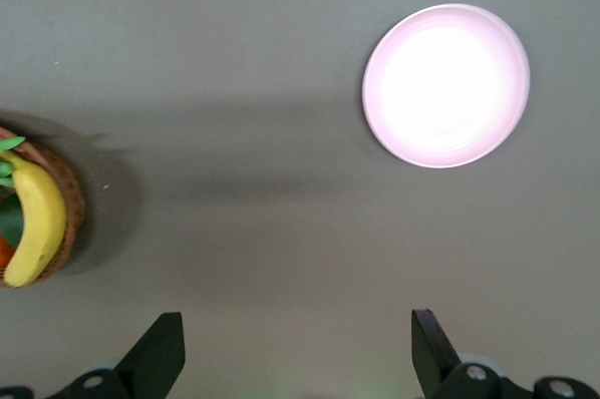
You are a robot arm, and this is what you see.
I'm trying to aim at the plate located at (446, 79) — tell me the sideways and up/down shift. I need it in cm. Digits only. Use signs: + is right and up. +16.8, +14.2
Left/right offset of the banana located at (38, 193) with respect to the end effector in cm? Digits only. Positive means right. -32.2
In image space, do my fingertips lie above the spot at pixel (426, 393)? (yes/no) Yes
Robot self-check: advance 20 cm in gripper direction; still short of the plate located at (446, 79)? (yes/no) Yes
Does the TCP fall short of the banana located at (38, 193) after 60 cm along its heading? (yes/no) No
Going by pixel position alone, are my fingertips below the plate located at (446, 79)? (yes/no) Yes
